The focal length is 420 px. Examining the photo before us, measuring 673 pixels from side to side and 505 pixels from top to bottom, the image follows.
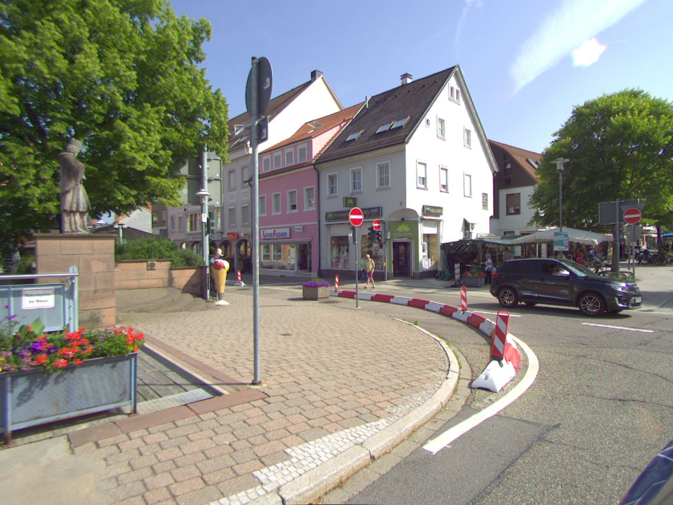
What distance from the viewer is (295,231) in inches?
1228

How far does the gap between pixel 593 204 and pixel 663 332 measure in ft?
47.4

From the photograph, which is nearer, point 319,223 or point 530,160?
point 319,223

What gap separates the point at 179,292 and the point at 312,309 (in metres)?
4.32

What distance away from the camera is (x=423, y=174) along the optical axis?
973 inches

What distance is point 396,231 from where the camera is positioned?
2443cm

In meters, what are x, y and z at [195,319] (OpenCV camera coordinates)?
(-2.96, 1.36, 8.76)

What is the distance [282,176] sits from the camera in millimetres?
32110

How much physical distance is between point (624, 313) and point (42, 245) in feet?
46.3

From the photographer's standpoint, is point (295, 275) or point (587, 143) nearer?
point (587, 143)

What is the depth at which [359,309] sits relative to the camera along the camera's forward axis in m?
12.6

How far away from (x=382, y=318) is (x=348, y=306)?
13.0ft

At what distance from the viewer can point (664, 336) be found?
8238 millimetres

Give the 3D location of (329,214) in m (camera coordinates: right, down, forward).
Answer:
(-0.47, -2.43, 27.99)

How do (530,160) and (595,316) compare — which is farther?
(530,160)

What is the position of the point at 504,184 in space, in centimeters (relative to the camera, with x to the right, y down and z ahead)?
(1388, -538, 3449)

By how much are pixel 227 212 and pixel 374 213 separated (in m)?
18.7

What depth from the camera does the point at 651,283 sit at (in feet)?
66.2

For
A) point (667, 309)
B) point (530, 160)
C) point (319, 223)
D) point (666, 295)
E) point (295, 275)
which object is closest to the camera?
point (667, 309)

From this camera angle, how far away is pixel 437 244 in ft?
86.1

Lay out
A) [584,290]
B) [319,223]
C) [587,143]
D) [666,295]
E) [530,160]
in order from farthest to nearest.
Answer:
[530,160]
[319,223]
[587,143]
[666,295]
[584,290]

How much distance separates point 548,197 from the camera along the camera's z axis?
914 inches

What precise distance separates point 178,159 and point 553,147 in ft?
59.2
